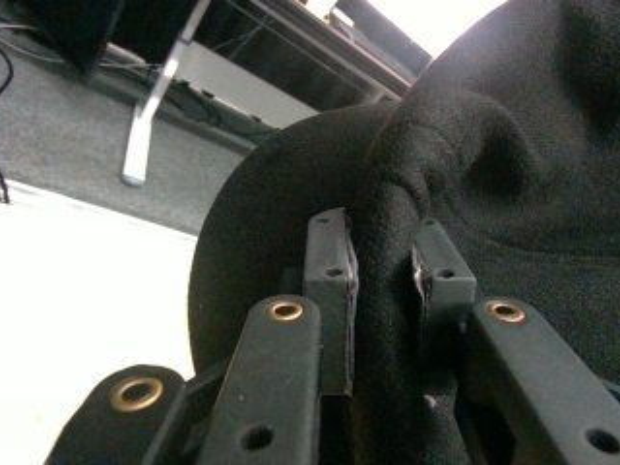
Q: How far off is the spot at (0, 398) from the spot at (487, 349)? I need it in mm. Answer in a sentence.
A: In the real scene, the spot at (487, 349) and the spot at (0, 398) are separated by 358 mm, point to point.
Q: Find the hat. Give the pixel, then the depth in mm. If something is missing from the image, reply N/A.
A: (543, 163), 132 mm
